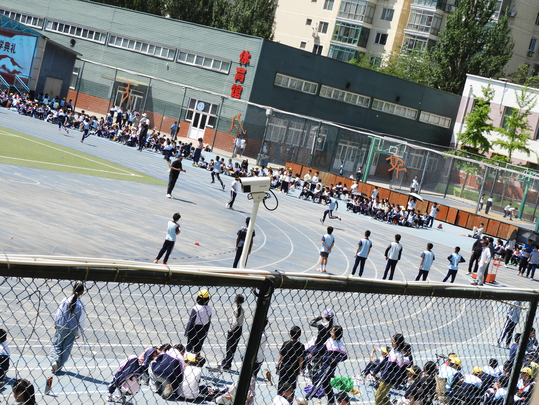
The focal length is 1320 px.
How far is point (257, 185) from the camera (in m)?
9.350
